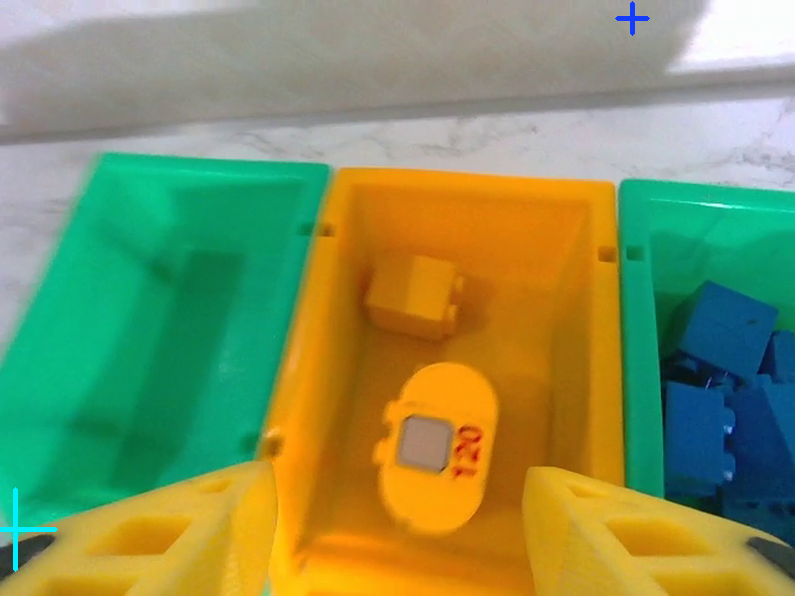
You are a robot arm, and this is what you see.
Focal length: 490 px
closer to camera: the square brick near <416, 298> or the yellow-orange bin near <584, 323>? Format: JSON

{"answer": "yellow-orange bin"}

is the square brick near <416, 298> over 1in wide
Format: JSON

{"answer": true}

